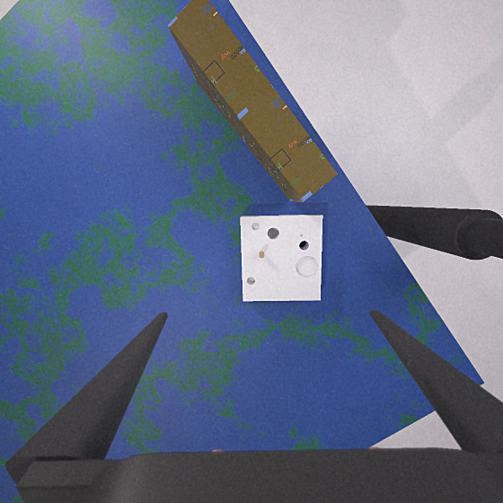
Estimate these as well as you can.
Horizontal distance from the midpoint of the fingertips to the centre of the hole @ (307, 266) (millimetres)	102 mm
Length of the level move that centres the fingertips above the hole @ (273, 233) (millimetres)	20 mm
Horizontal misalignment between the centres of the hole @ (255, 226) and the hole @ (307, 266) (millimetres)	117 mm
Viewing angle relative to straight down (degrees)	11°
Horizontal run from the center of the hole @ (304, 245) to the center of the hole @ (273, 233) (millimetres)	59 mm
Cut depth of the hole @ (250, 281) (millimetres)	8 mm
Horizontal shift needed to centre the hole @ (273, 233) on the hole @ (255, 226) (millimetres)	33 mm
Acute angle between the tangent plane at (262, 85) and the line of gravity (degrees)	90°
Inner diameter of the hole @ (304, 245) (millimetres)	17 mm
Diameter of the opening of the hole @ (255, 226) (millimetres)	14 mm
